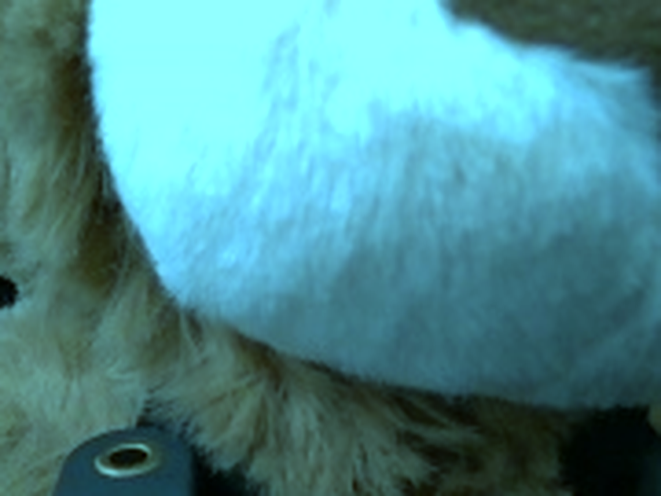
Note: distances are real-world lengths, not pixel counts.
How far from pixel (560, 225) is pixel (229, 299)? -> 1.1 inches
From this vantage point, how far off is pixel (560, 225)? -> 2.3 inches
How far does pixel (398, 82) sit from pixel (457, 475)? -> 1.6 inches
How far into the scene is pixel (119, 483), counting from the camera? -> 2.8 inches
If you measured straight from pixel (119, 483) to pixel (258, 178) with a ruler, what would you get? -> 1.2 inches
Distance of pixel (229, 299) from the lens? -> 2.8 inches
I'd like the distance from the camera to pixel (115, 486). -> 2.7 inches
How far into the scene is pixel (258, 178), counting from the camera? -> 2.5 inches
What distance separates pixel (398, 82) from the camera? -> 2.3 inches
